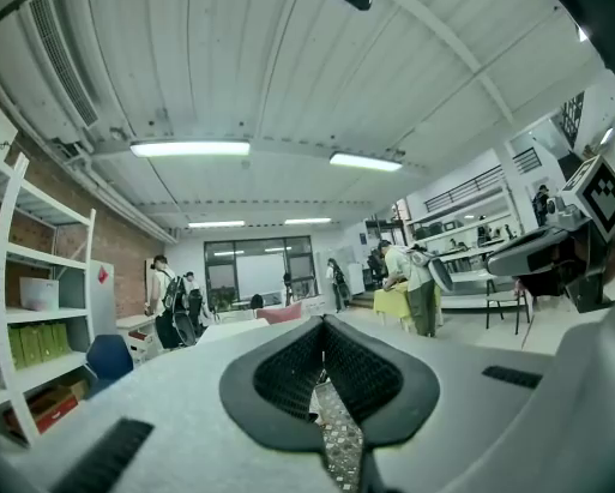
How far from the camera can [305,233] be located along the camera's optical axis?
19.059 feet

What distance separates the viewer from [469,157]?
7.777ft

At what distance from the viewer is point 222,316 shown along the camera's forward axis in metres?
4.732

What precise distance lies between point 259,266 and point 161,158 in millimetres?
3793

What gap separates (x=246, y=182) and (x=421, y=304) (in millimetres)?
3176

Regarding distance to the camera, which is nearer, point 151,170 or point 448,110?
point 448,110

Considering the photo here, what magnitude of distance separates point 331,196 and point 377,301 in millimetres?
2481

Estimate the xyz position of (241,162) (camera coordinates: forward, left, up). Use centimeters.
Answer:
(237.9, 96.1, 118.9)

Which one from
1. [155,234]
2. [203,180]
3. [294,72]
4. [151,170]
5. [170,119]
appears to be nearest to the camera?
[294,72]

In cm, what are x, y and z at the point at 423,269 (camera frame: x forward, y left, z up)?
(195.9, -138.9, -29.8)

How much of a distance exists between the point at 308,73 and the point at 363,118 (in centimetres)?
88.9

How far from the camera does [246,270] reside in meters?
5.110

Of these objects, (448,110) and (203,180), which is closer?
(448,110)

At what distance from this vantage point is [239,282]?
5016mm

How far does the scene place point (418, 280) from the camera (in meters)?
1.949

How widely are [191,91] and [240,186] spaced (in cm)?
191.0

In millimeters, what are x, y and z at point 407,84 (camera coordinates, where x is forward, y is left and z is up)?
(1295, -1016, 1655)

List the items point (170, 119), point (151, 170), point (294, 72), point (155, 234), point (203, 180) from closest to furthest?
point (294, 72)
point (170, 119)
point (151, 170)
point (203, 180)
point (155, 234)

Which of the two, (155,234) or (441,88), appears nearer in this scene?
(441,88)

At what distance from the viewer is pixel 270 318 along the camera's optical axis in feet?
7.251

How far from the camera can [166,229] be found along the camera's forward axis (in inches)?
167.72

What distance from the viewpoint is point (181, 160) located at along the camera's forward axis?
80.85 inches

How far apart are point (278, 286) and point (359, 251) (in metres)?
2.996
